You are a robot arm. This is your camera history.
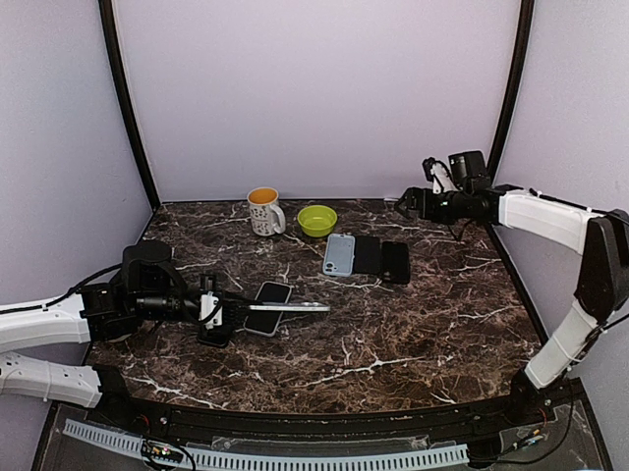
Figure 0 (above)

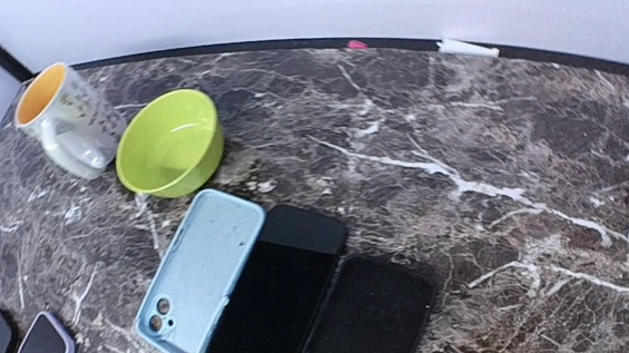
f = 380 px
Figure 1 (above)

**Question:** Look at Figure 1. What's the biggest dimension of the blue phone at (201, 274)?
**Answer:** ~15.3 cm.

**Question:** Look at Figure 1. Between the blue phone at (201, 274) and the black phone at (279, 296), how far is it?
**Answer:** ~7.7 cm.

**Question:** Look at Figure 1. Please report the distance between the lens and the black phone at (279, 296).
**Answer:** ~29.1 cm.

